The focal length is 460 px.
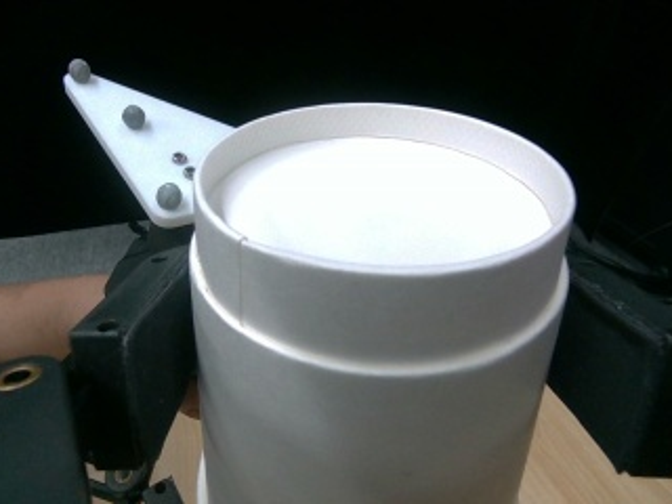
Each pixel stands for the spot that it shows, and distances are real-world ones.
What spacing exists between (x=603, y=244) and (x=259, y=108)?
3.826 feet

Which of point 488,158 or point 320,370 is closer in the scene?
point 320,370

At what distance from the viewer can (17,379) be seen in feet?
0.21

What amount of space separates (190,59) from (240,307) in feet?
3.58

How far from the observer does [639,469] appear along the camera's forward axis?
0.07 meters

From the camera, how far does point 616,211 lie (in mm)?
1401

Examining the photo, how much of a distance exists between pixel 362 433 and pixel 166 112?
12.7 centimetres

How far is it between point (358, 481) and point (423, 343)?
0.03m

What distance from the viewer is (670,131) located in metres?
1.21

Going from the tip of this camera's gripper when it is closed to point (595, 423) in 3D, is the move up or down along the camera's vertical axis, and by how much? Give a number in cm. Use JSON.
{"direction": "down", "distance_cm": 2.3}

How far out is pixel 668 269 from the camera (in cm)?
141.6

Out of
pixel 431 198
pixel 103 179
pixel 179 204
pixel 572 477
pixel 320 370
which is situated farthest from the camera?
pixel 103 179

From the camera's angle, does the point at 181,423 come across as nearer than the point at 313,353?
No

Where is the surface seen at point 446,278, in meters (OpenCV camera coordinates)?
(0.013, 0.003, 0.055)

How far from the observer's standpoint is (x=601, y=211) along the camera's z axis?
56.31 inches

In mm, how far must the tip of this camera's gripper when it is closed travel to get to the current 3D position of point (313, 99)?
1115

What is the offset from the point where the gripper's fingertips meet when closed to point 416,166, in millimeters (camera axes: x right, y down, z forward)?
(11, -23, -22)

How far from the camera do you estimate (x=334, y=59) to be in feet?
3.62

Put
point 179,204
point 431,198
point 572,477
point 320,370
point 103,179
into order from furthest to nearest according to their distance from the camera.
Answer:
point 103,179
point 572,477
point 179,204
point 431,198
point 320,370

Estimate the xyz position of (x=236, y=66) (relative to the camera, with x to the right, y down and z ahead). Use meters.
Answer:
(-0.232, -0.432, 1.049)

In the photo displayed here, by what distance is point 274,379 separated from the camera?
6.4 cm

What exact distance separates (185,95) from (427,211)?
1111 mm

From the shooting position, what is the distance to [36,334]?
0.785ft

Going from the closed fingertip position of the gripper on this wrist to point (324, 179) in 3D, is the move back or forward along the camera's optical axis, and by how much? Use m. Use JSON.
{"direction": "back", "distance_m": 0.027}

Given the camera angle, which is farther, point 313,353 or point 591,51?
point 591,51

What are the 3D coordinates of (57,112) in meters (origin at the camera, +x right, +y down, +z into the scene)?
(-0.639, -0.321, 1.017)

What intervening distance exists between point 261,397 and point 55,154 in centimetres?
123.8
